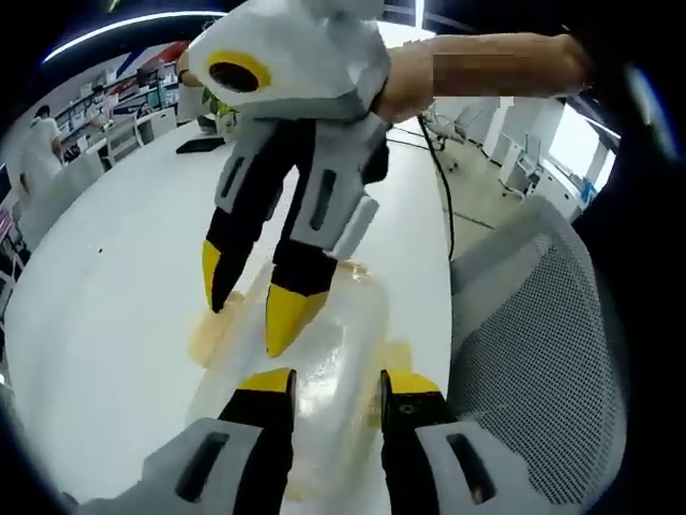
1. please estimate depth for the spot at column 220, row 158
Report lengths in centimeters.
roughly 47.4 centimeters
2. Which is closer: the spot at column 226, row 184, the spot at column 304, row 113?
the spot at column 304, row 113
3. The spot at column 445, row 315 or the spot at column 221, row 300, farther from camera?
the spot at column 445, row 315
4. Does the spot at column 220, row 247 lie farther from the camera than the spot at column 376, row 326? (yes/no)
no
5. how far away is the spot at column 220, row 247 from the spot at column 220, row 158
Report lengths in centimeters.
roughly 49.5 centimeters
